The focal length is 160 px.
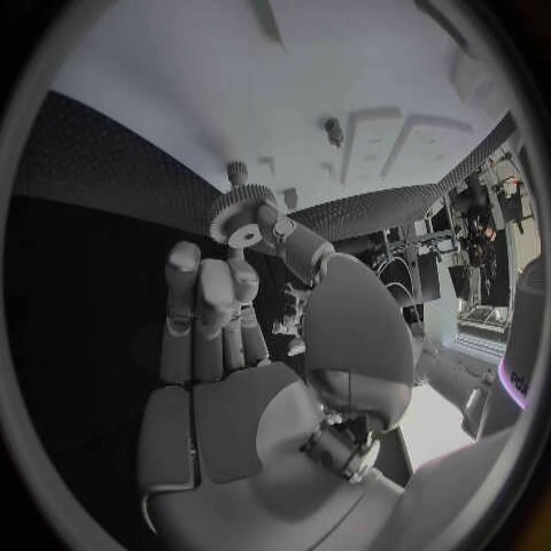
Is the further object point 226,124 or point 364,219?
point 364,219

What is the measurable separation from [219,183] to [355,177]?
18.6 cm

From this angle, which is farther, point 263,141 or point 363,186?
point 363,186

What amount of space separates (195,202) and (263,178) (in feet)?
0.341

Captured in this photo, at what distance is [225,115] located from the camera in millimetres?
92

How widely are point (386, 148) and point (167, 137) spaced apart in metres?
0.221

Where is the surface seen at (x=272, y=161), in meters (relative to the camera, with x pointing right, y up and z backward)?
(0.002, 0.100, -0.152)

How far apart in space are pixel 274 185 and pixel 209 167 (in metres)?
0.090

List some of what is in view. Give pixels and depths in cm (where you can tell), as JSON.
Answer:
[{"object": "upright peg", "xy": [239, 172], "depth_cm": 14.3}, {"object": "board", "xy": [230, 103], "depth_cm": 8.4}, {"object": "toothed grey gear", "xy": [239, 219]}]

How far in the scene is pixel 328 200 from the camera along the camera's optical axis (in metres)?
0.260

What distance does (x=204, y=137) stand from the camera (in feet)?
0.348

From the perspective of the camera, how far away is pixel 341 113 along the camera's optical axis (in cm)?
9.6

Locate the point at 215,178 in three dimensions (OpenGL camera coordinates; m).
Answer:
(-0.064, 0.090, -0.161)

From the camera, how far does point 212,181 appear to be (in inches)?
6.50

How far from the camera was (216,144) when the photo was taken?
116 millimetres

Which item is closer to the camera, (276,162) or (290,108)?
(290,108)

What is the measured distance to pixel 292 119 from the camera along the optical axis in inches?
4.14

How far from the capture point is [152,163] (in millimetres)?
112
